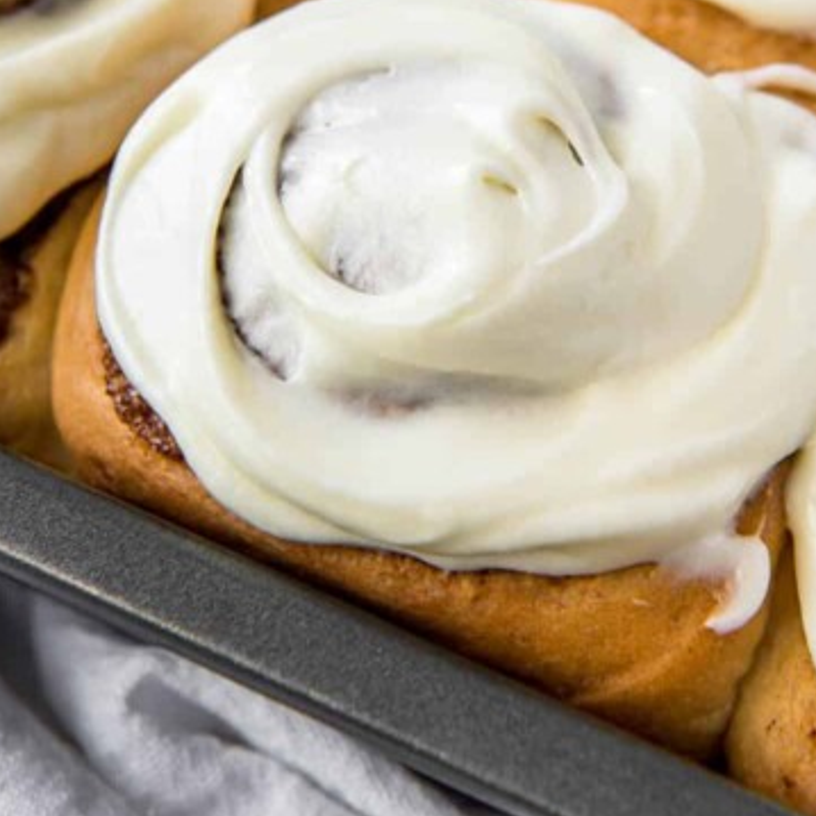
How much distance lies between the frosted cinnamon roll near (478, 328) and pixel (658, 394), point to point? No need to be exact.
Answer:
~2 centimeters.
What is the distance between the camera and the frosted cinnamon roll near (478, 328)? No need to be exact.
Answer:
~33 centimeters.
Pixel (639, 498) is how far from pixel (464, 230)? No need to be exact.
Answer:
~3 centimeters.
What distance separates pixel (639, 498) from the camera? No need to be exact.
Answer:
~34 centimeters.
